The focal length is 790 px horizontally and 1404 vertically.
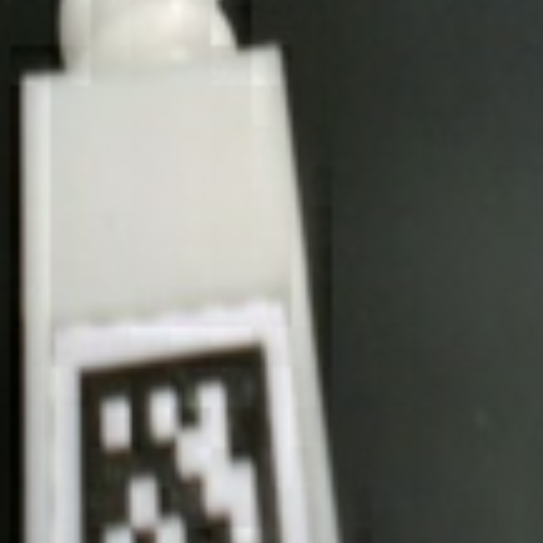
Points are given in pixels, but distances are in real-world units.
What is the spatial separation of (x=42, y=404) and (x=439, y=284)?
0.217 feet

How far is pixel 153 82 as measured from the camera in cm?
9.2

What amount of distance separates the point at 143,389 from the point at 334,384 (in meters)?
0.042

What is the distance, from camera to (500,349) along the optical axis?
0.400 ft

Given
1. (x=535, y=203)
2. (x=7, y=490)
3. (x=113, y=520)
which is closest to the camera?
(x=113, y=520)

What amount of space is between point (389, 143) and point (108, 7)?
5.0cm

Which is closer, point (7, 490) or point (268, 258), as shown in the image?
point (268, 258)

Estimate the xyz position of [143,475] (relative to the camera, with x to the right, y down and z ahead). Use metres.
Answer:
(-0.013, 0.011, 0.080)

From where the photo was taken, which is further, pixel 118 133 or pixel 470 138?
pixel 470 138

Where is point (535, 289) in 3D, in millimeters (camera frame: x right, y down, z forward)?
(41, 1, 125)

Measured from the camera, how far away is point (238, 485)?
0.080 meters

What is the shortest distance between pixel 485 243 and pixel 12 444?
7.3cm

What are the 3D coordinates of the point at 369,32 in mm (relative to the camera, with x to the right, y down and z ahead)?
(17, -23, 135)

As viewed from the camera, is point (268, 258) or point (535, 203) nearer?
point (268, 258)

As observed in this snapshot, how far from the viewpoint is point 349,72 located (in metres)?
0.133

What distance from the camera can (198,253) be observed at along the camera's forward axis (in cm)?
8.7

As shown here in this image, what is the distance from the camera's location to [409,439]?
0.117 metres

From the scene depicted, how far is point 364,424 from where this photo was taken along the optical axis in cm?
11.6

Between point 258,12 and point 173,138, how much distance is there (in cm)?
4.8

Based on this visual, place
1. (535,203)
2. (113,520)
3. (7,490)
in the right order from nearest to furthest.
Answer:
(113,520) < (7,490) < (535,203)

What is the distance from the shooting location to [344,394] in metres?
0.117

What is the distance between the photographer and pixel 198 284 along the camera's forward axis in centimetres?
8.6

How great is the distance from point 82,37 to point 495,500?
6.8cm
